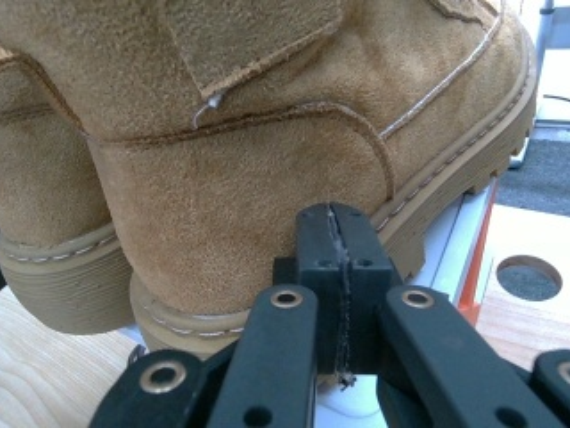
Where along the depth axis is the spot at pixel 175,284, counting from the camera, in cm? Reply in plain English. Seen from the camera, the spot at pixel 175,284 lies at a depth of 12.5 cm.
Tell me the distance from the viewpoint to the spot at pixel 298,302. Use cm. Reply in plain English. From where the picture was taken, the spot at pixel 298,302 is about 6.9 cm away.
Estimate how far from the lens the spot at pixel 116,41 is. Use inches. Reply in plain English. The distance from the camera to the spot at pixel 116,41 is 3.5 in.
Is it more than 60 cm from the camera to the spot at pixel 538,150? yes
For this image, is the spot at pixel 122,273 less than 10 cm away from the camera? no
